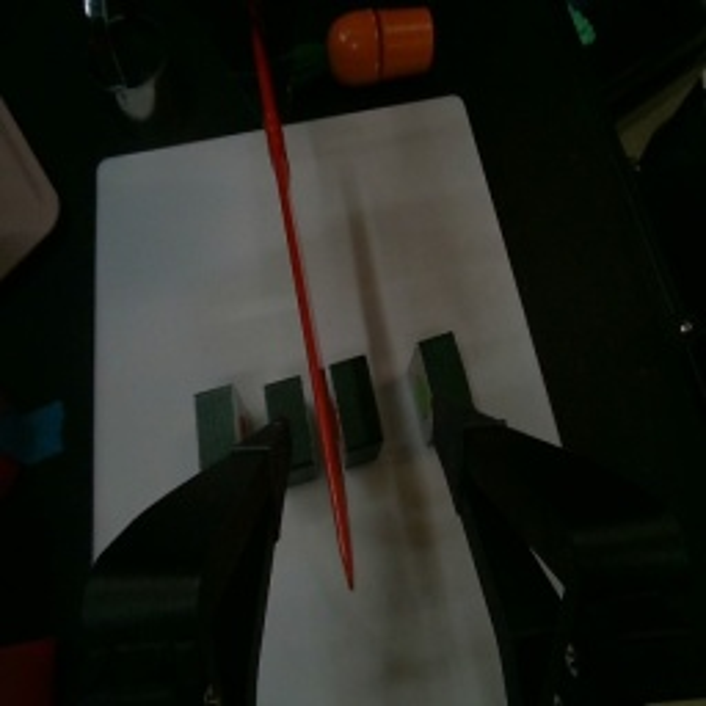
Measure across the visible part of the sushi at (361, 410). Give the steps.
Real size ≈ 1.6 cm
Opposite edges: (340, 414), (375, 408)
Size in the image = √((375 − 340)² + (414 − 408)²) = 36 px
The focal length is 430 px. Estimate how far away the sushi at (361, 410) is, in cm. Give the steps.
Distance from the camera = focal length × real size / size in the image = 430 × 1.6 / 36 = 19.1 cm
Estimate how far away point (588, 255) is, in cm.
26.3
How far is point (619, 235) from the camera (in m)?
0.267
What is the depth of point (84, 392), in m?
0.236
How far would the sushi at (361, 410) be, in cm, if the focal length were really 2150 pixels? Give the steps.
Distance from the camera = focal length × real size / size in the image = 2150 × 1.6 / 36 = 95.6 cm
